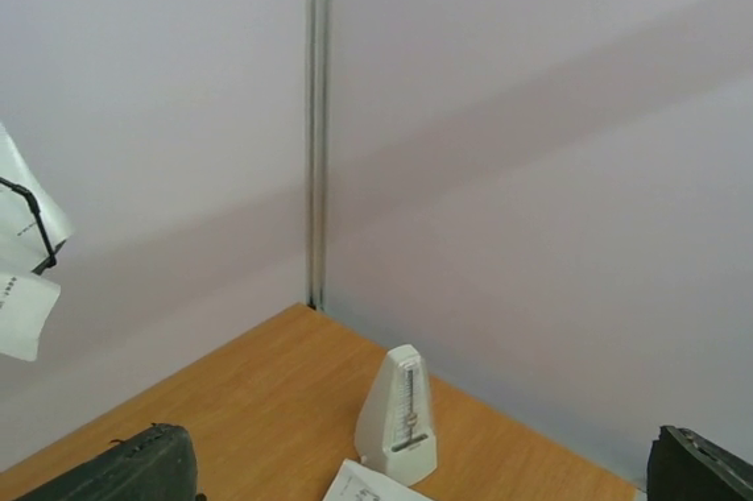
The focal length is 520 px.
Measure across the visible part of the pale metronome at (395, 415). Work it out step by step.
True size: about 10.6 cm
Edges: (359, 415), (431, 415)
Size in the image = 431 - 359 = 72 px
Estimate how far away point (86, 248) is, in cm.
66.2
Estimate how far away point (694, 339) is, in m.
0.691
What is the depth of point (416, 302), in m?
0.955
